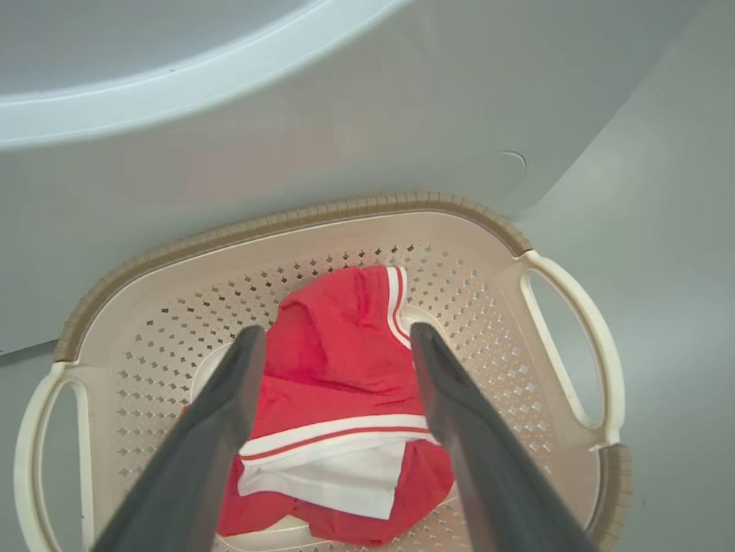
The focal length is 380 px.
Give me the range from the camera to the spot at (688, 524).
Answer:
345 millimeters
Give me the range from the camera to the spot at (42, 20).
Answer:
120 millimeters
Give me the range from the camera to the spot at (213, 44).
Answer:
147 millimeters
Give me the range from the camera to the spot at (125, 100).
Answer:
155 millimeters
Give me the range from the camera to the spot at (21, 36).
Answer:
123 millimeters
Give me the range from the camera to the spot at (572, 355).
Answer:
355 millimeters
